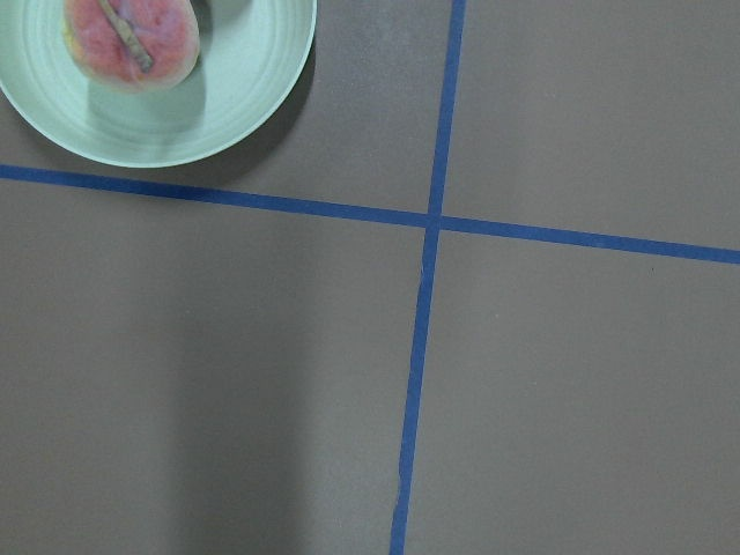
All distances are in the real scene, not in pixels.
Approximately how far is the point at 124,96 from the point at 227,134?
8.1 centimetres

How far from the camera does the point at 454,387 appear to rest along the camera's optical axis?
1.261 ft

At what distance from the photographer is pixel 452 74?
0.39 metres

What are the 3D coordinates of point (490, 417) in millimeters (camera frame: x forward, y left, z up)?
(384, -87, -103)

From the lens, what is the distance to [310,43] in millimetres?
363

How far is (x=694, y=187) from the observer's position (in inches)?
15.54

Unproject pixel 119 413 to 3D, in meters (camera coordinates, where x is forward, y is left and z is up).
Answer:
(0.376, 0.177, -0.097)

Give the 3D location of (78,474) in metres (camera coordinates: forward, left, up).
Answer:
(0.374, 0.206, -0.140)

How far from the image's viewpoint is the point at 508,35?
39.5 cm

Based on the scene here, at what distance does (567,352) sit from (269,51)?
0.997 feet

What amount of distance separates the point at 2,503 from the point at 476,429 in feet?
1.11

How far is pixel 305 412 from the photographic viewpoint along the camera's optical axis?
0.38m

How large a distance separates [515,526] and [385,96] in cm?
32.5

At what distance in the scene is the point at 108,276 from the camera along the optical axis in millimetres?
380

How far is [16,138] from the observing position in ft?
1.25

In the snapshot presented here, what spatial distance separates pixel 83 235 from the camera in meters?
0.38

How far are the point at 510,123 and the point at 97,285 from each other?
1.050ft

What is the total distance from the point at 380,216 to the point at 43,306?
0.25 meters
